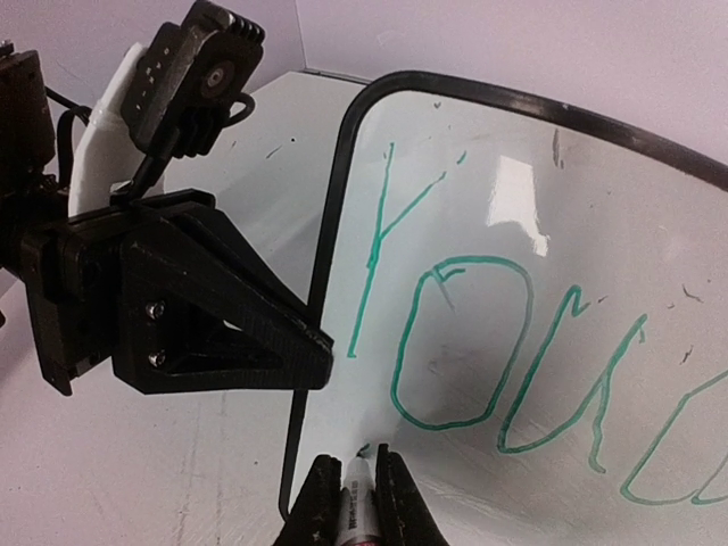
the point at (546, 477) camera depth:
10 cm
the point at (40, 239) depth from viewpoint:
10 cm
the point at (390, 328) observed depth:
11 cm
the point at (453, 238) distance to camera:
10 cm
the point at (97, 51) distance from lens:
33 cm
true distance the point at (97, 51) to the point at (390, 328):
46 cm
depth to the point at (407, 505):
7 cm
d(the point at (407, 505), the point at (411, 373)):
5 cm
